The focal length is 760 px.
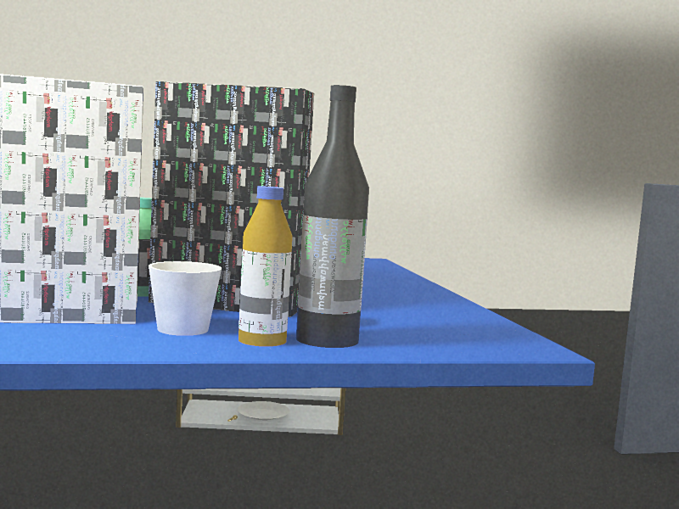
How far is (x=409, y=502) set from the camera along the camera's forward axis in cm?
252.8

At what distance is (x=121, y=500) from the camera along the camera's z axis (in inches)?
94.76

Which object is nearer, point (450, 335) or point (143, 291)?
point (450, 335)

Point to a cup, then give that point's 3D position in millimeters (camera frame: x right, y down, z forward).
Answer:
(183,296), at (-180, 49, 877)

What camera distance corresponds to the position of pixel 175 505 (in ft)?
7.880

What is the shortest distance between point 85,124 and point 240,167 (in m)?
0.213

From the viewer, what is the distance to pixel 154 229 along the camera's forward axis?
1050 mm

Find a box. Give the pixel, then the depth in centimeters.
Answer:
(225,174), 102.2 centimeters

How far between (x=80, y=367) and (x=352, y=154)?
0.375 m

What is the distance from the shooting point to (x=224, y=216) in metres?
1.029

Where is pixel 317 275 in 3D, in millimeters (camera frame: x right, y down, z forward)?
(-25, 24, 871)

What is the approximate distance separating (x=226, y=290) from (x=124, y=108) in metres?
0.284

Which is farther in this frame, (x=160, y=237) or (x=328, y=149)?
(x=160, y=237)

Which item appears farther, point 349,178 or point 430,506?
point 430,506

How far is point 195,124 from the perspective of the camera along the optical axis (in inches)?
40.24

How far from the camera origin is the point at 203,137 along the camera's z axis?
1022 mm

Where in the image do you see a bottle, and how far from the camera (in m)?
(266,272), 0.854 m

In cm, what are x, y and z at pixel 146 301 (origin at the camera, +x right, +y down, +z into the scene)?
(-27.3, 6.7, 107.2)

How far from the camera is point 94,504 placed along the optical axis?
237.3cm
